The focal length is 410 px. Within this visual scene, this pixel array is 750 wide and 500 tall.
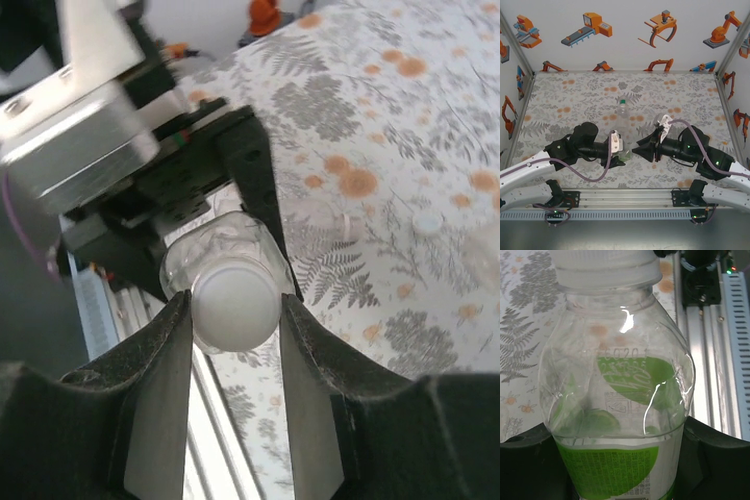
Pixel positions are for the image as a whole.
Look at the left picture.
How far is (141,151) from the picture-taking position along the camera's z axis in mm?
125

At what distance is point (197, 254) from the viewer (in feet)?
0.60

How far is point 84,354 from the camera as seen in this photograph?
19.22 inches

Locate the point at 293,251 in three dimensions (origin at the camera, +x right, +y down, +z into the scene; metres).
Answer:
(0.051, 0.002, 0.492)

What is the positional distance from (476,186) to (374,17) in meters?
0.37

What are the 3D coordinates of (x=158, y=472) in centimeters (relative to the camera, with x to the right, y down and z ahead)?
(-1.8, 4.4, 8.1)

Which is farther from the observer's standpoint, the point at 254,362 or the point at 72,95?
the point at 254,362

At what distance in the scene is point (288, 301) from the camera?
133mm

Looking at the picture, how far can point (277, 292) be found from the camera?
14.5 cm

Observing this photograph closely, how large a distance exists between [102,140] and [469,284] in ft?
1.35

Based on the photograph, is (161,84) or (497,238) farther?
(497,238)

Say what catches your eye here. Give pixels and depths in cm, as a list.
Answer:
- loose cap (426, 222): 46.1 cm
- white cap (233, 297): 14.3 cm

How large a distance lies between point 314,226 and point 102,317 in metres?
0.29

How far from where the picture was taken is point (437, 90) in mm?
564

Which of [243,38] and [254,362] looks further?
[243,38]

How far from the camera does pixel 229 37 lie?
0.76 metres

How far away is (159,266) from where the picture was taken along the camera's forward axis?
20.9 cm

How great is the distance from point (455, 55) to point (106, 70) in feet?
2.04
